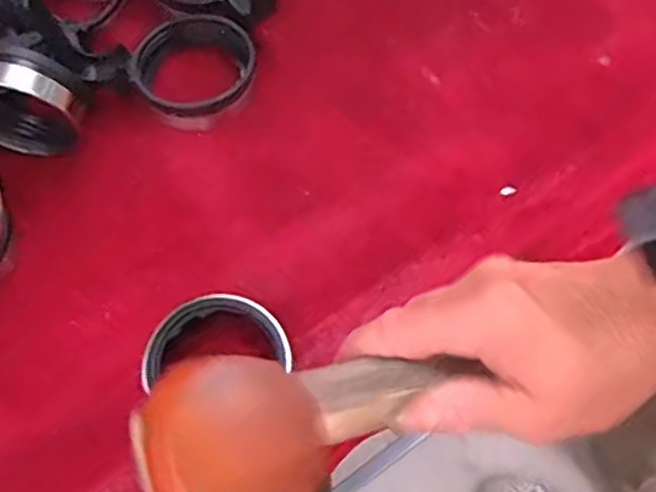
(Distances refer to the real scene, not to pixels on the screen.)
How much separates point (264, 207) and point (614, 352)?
20.3cm

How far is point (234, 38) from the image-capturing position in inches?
16.85

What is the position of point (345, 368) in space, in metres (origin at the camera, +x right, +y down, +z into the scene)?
(0.007, 0.048, 0.277)

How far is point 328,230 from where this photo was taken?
38.9 cm

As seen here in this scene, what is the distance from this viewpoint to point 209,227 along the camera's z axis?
1.270 feet

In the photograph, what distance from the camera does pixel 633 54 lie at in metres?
0.436

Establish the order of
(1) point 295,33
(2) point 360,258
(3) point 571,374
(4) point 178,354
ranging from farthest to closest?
(1) point 295,33, (2) point 360,258, (4) point 178,354, (3) point 571,374

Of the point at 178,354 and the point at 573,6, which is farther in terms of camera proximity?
the point at 573,6

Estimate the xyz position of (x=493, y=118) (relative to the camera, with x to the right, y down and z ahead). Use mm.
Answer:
(96, -74, 415)

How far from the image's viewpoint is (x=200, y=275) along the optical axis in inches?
14.66

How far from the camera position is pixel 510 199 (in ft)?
1.290

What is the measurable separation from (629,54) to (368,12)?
0.161 m

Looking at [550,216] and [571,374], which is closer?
[571,374]

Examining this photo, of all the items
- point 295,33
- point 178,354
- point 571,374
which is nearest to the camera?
point 571,374

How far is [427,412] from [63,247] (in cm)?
22.3

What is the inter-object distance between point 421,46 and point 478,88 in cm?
4.6

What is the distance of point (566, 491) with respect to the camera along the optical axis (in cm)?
101.0

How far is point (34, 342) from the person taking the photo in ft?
1.168

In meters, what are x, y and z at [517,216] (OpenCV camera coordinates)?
(0.103, -0.016, 0.389)

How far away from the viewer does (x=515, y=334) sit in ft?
0.854

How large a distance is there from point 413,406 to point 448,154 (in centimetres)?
17.5

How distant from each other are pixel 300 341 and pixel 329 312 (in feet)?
0.075

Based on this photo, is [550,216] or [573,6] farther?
[573,6]
